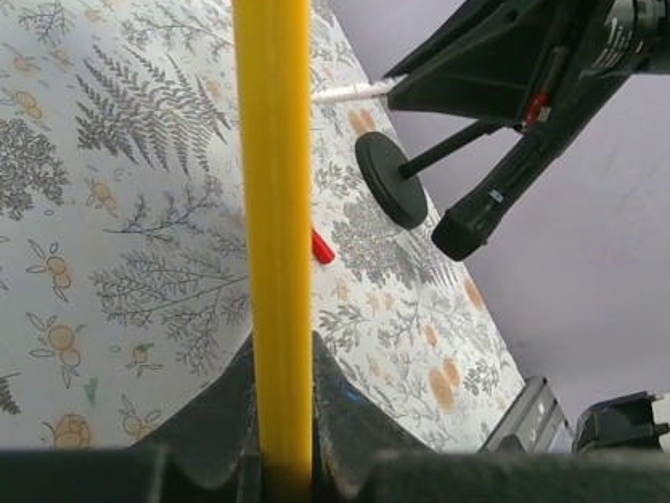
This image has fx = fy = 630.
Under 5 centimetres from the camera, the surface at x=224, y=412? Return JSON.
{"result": false}
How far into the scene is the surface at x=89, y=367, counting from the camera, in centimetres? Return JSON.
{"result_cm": 27.5}
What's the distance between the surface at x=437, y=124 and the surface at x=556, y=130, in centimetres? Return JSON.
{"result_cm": 25.6}
